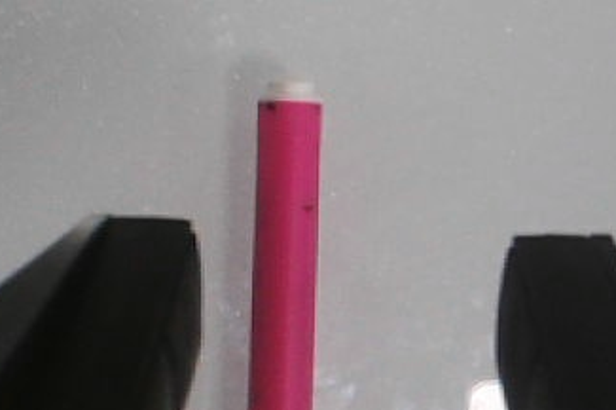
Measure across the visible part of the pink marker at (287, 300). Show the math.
Actual size ≈ 1.5 cm
Edges: (252, 299), (314, 301)
Apparent size = √((314 − 252)² + (301 − 299)²) = 62 px
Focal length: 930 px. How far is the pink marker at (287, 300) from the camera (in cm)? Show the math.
Distance from the camera = focal length × actual size / apparent size = 930 × 1.5 / 62 = 22.5 cm
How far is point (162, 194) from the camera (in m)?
0.23
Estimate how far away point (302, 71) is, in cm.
23.6
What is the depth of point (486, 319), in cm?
24.0
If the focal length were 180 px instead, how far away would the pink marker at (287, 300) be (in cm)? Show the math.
Distance from the camera = focal length × actual size / apparent size = 180 × 1.5 / 62 = 4.4 cm
